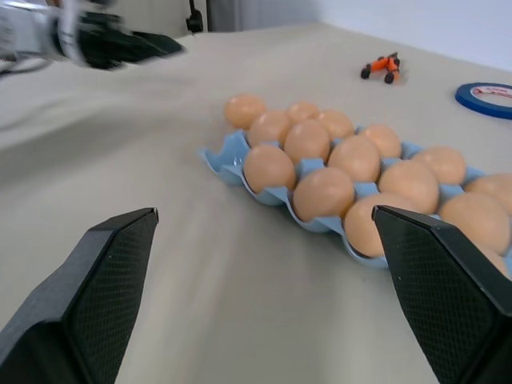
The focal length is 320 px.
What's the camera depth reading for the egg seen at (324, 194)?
Approximately 0.220 m.
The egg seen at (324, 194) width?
Approximately 0.043 m.
